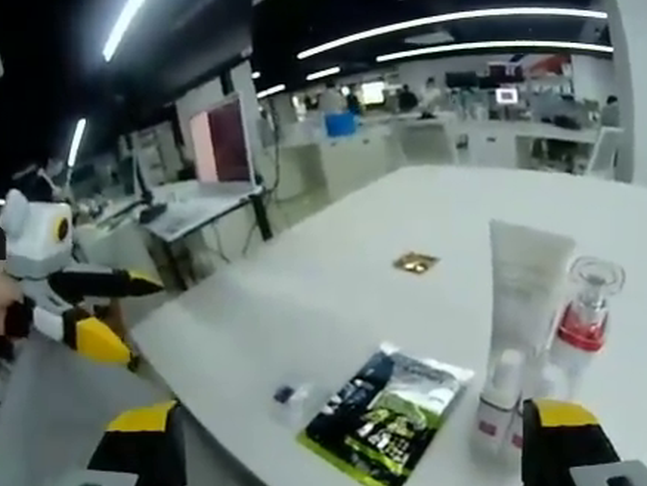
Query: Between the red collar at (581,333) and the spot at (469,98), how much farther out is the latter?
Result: 417.1 cm.
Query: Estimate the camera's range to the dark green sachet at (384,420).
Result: 26.1 cm.
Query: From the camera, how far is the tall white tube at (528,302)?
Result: 17.4 cm.
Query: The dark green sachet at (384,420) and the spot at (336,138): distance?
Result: 307.7 cm.
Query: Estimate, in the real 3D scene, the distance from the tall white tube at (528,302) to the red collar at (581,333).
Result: 4.5 cm.
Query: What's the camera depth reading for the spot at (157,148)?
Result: 471.6 cm.
